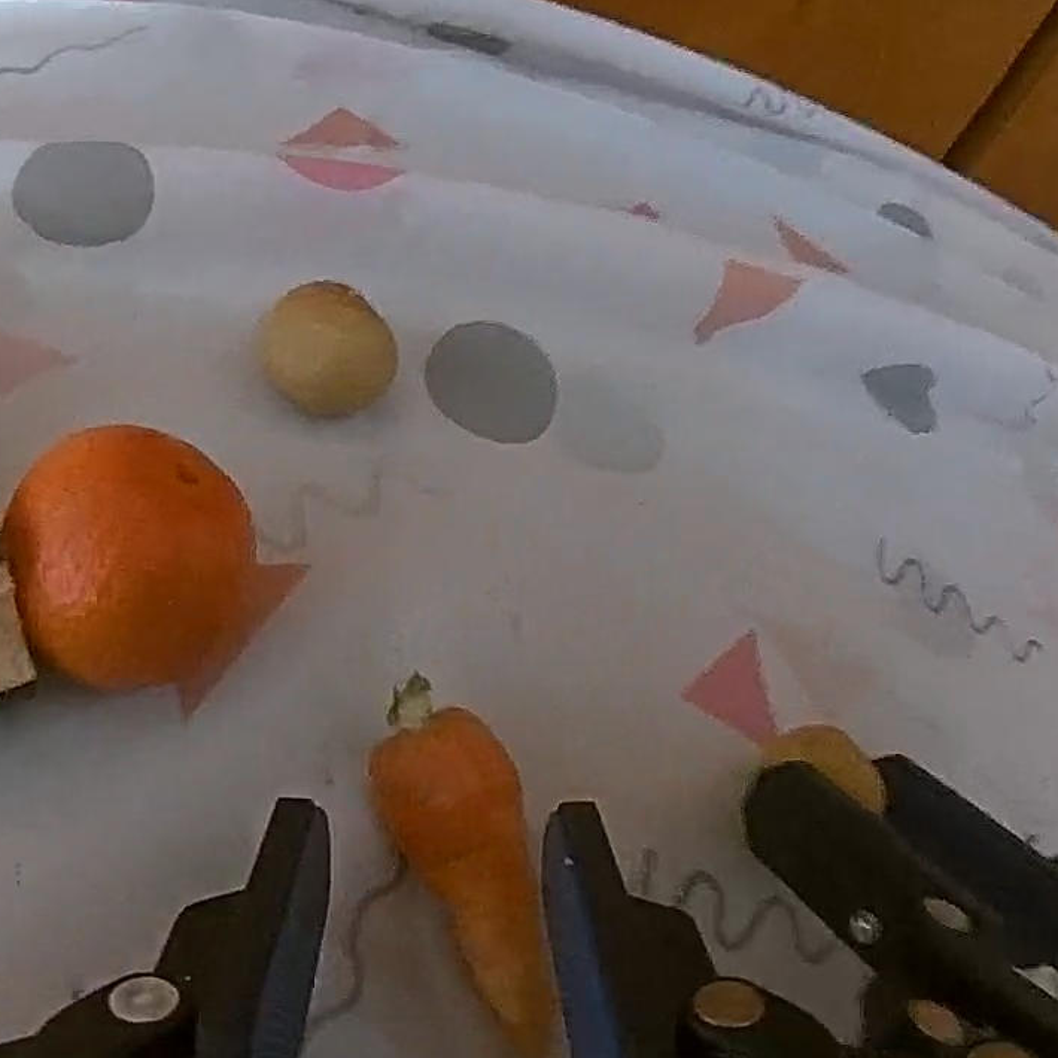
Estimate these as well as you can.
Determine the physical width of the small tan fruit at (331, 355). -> 1.1 in
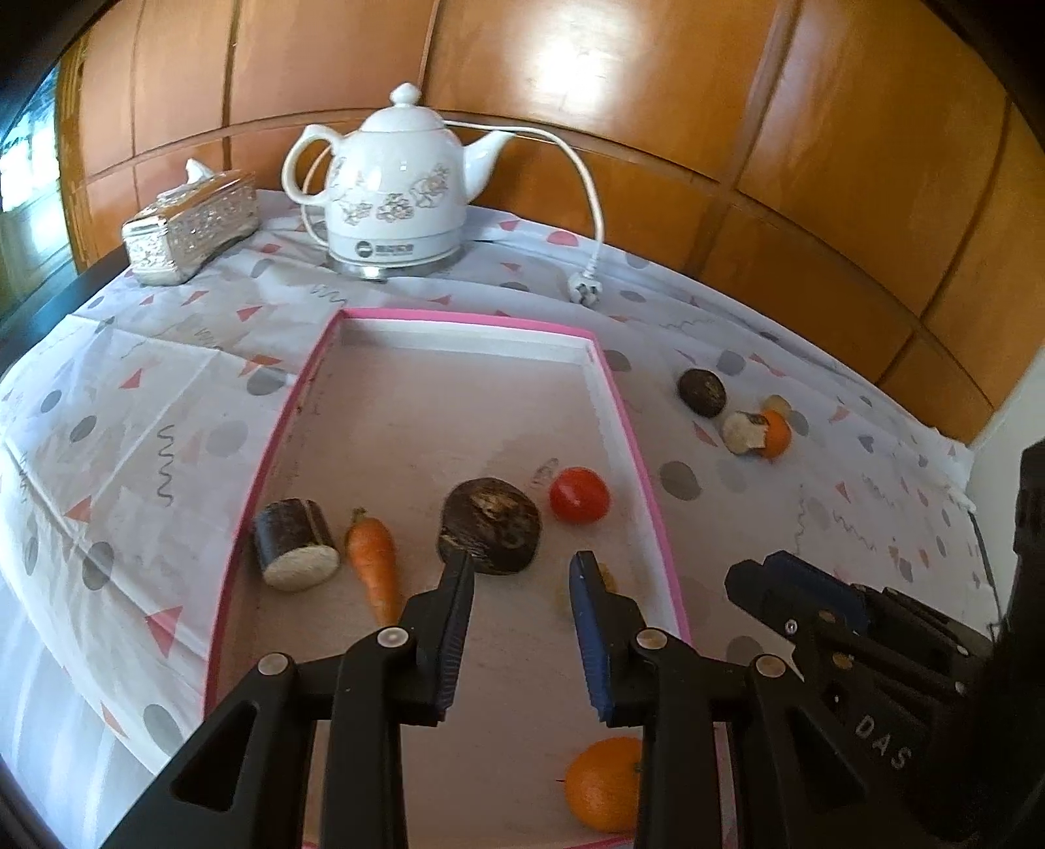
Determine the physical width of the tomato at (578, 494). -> 1.2 in
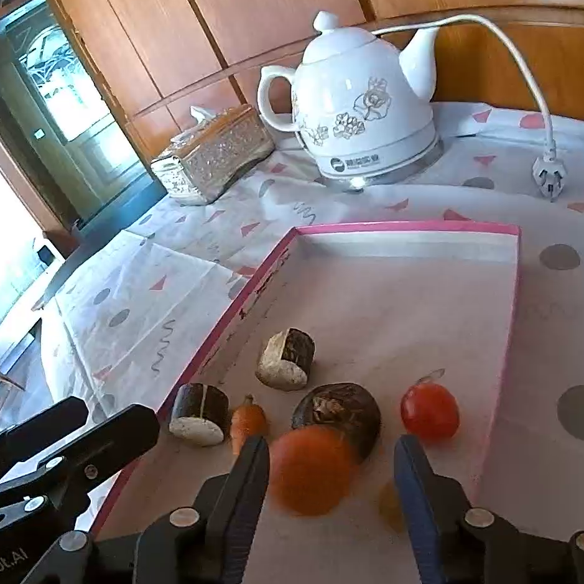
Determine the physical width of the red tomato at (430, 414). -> 1.1 in
